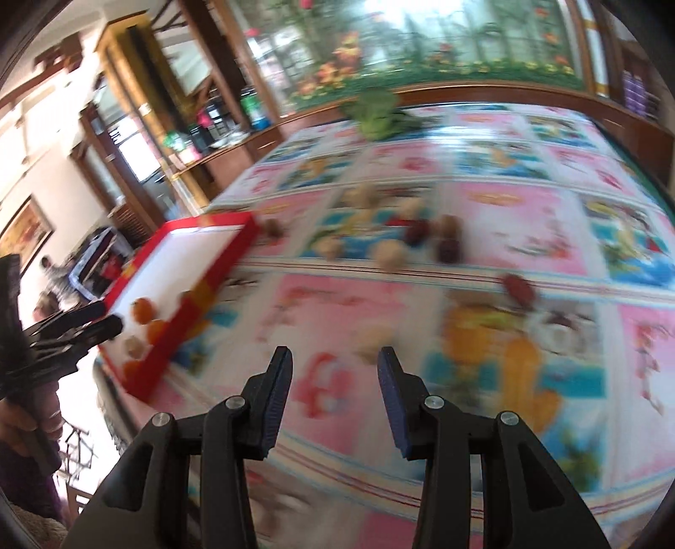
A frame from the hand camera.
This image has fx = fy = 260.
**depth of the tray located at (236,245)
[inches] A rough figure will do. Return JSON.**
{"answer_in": 11}

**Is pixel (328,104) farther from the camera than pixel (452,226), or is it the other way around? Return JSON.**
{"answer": "pixel (328,104)"}

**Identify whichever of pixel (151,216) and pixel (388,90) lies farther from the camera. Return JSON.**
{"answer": "pixel (151,216)"}

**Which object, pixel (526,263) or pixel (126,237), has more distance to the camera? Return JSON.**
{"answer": "pixel (126,237)"}

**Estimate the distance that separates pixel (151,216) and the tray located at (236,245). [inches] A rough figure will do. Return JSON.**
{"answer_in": 147}

